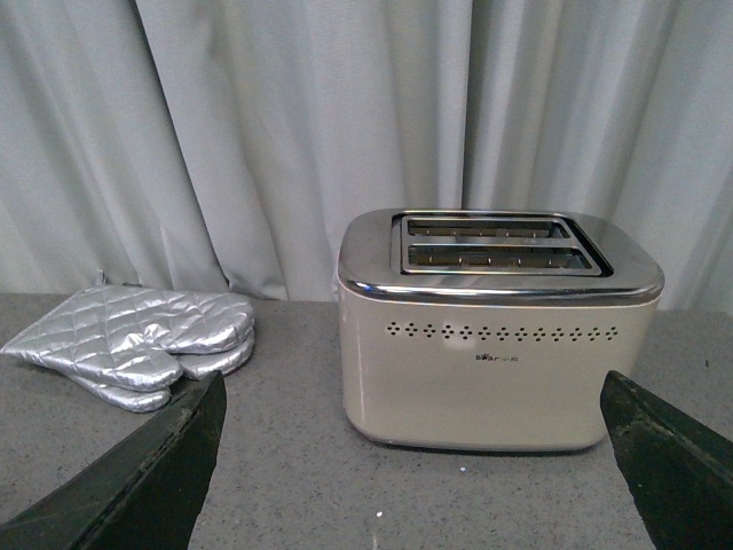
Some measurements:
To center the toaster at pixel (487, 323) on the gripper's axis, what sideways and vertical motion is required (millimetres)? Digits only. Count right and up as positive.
+78, -123
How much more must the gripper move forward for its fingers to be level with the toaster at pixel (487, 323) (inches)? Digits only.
7.7
